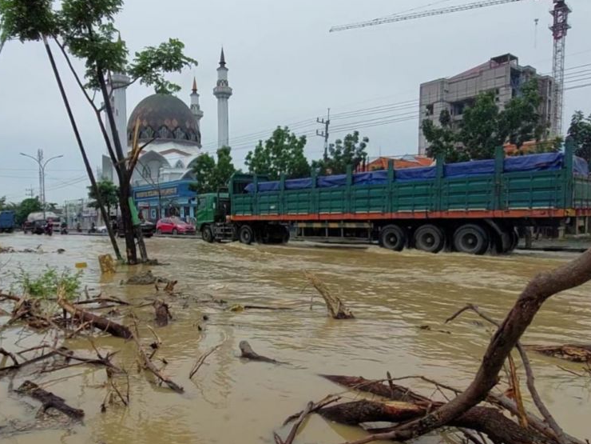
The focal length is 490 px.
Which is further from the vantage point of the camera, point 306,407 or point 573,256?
point 573,256

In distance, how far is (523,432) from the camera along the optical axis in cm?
202

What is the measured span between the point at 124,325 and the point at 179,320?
58cm

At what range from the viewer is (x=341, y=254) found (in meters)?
15.5

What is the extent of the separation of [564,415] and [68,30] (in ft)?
38.3

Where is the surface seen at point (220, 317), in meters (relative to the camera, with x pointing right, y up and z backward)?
(-0.88, -1.12, -5.77)

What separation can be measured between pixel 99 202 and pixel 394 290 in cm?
775

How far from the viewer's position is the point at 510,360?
5.79ft

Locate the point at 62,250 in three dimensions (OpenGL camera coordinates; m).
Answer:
(-8.14, -1.01, -17.65)

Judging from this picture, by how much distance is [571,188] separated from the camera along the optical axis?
12.3 meters

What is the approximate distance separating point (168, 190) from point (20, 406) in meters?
43.8

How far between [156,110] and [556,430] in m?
52.0

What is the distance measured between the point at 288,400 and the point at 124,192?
925 centimetres

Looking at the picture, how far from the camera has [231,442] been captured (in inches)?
103

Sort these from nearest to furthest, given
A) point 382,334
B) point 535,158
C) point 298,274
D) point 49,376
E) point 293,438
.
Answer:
point 293,438 → point 49,376 → point 382,334 → point 298,274 → point 535,158

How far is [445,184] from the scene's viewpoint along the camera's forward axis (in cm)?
1468

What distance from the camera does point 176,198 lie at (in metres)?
44.6

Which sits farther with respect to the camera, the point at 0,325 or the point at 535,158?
the point at 535,158

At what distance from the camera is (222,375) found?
368cm

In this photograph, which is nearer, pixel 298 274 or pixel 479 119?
pixel 298 274

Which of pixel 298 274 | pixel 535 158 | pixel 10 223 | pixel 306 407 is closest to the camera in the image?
pixel 306 407

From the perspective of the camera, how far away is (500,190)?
1357cm

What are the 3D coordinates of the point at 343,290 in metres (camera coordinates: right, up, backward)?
(0.79, -1.13, -7.96)
